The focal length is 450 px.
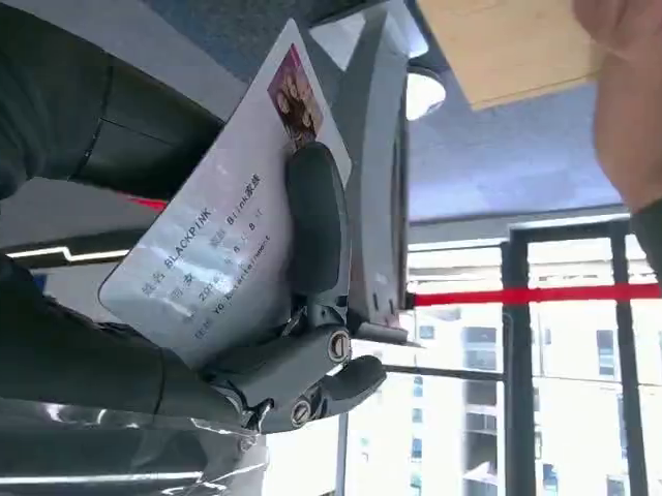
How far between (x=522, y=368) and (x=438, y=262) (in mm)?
969

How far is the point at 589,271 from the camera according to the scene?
10.298ft

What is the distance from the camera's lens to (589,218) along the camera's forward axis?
9.778 feet

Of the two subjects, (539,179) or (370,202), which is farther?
(539,179)

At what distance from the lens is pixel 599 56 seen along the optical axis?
18.93 inches

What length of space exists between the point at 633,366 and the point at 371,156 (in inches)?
96.88

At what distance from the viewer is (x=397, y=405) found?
130.68 inches

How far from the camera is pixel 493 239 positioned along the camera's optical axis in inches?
127.50

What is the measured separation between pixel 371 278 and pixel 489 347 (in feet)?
7.474

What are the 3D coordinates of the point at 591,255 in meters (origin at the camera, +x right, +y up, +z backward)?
(1.764, -0.053, -3.119)

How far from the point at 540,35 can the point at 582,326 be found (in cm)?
297.5

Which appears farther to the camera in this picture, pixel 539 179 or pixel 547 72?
pixel 539 179

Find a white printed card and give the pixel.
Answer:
(227, 242)

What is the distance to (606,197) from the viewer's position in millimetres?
2698

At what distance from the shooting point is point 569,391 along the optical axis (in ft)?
9.456

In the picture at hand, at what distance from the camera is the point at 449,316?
3338mm

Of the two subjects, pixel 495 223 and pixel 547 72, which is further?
pixel 495 223

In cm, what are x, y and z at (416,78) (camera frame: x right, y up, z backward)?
(31.3, 63.1, -167.7)
